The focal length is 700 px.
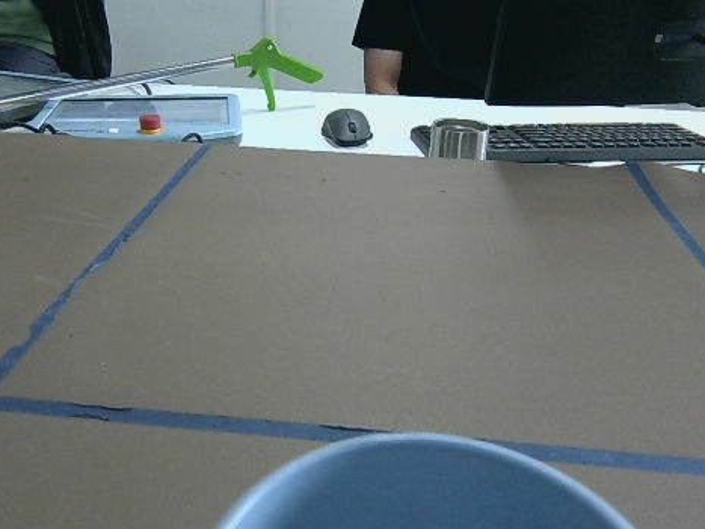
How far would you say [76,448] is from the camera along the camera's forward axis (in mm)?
291

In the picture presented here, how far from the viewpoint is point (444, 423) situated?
1.042 ft

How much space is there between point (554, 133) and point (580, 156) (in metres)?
0.075

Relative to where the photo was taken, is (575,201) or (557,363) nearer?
(557,363)

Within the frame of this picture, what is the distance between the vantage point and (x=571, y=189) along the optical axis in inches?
23.51

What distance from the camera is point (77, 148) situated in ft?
2.115

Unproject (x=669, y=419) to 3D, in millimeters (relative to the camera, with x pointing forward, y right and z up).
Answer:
(329, 146, -71)

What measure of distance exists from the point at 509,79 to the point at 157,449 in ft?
1.766

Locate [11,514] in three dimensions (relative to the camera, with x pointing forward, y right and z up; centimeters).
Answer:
(25.8, -12.7, -9.3)

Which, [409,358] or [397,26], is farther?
[397,26]

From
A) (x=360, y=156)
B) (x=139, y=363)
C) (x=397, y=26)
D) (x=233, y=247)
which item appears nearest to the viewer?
(x=139, y=363)

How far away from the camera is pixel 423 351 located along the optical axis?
1.212 feet

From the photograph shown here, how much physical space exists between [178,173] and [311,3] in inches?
78.44

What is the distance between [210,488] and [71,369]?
0.112 metres

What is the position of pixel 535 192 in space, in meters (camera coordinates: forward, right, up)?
(0.587, 0.152, 0.060)

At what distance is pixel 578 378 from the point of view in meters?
0.354

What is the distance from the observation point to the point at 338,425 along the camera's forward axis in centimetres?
31.3

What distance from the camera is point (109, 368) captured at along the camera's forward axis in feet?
1.128

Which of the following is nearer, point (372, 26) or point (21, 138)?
point (21, 138)

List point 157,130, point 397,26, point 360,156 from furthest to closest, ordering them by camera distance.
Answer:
point 397,26, point 157,130, point 360,156

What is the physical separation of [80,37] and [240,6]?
35.91 inches

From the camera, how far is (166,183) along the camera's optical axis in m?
0.575

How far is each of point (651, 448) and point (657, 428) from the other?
0.64 inches
